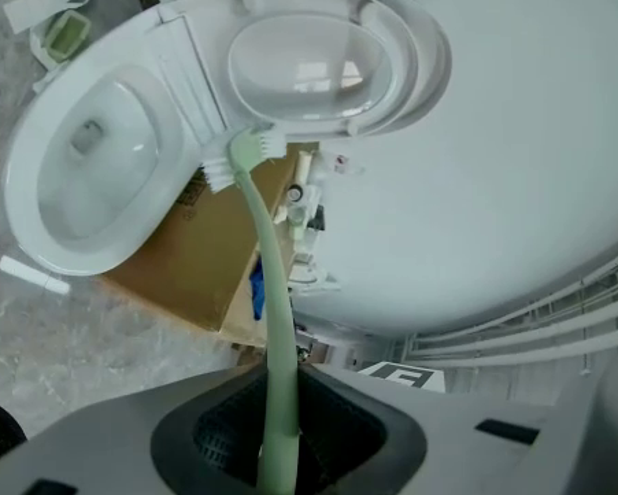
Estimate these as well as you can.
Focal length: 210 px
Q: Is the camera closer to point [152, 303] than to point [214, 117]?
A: Yes
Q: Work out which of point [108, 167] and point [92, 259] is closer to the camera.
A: point [92, 259]
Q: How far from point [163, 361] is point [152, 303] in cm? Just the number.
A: 102.4
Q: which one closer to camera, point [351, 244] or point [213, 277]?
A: point [213, 277]
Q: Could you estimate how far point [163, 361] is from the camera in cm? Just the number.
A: 102.1
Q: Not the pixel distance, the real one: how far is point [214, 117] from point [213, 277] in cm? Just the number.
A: 42.3
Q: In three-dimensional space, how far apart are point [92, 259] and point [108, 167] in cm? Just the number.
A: 30.7
